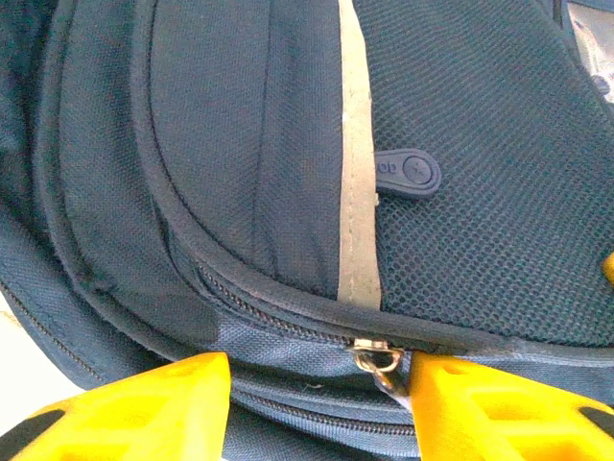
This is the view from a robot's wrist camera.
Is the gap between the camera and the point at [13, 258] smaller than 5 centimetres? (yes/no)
no
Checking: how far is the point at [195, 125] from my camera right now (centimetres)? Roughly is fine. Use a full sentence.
The z-distance from the camera to the point at [195, 125] is 11 centimetres.
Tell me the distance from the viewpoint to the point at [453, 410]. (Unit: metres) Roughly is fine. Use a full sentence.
The camera is separated from the point at [453, 410] by 0.07 metres.
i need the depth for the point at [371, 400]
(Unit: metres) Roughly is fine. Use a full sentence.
Along the camera's viewing axis, the point at [371, 400] is 0.10 metres out.
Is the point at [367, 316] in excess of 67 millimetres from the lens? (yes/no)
yes
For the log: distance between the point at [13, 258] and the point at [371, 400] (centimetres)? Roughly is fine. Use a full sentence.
The vector from the point at [13, 258] to the point at [371, 400] has a length of 11 centimetres.
